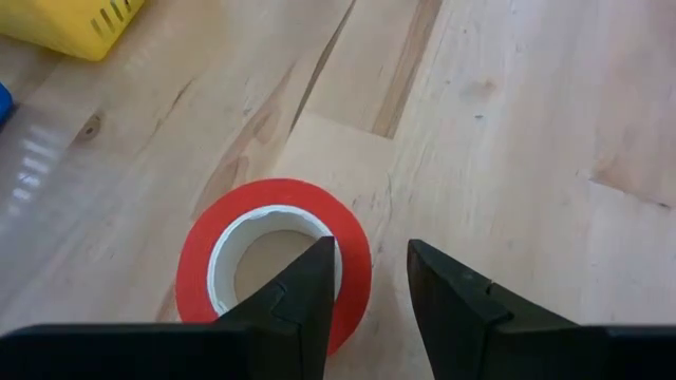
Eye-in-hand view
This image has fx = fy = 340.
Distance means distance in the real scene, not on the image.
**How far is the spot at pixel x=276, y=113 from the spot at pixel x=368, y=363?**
Approximately 110 mm.

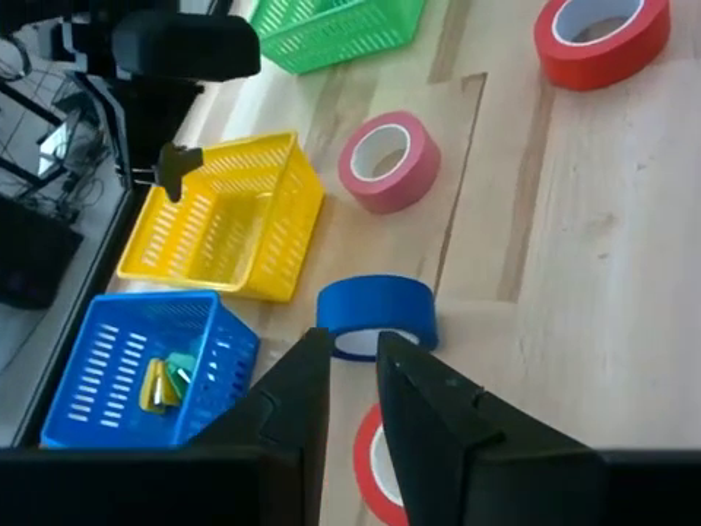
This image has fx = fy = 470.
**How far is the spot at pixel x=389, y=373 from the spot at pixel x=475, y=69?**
Approximately 285 mm.

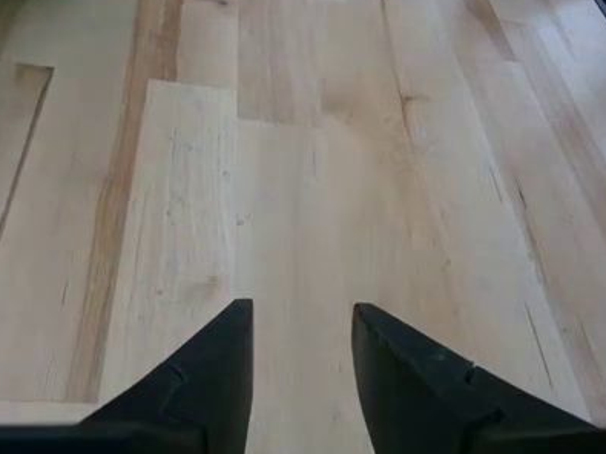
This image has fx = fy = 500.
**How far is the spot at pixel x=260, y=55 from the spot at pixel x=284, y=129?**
Approximately 55 mm.

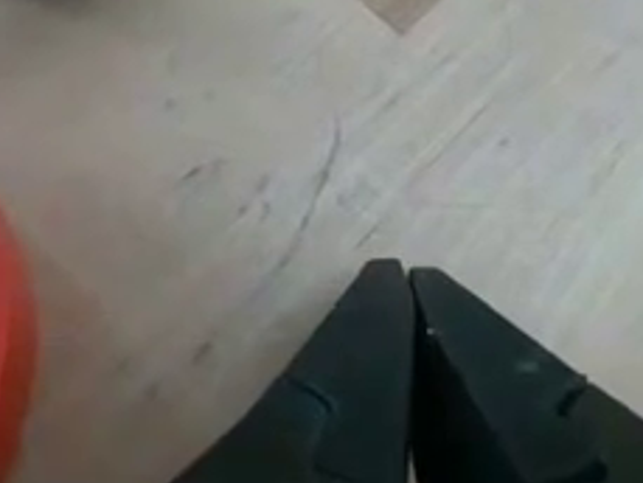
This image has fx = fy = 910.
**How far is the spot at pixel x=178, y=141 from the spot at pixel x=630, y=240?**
Approximately 62 mm.

